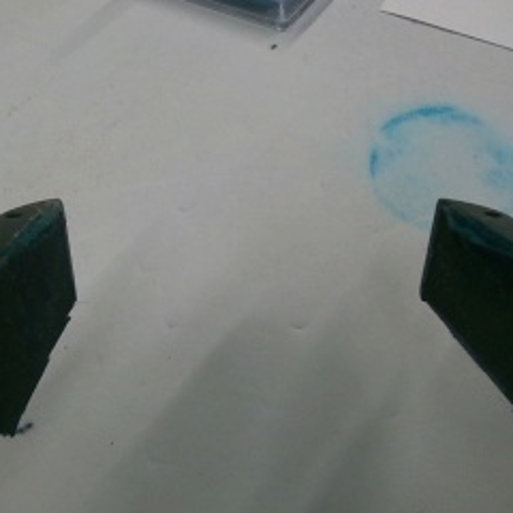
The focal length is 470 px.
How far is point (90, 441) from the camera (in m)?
0.123
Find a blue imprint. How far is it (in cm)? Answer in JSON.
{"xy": [439, 157], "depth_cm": 14.6}
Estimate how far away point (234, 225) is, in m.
0.147
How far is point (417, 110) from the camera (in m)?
0.156
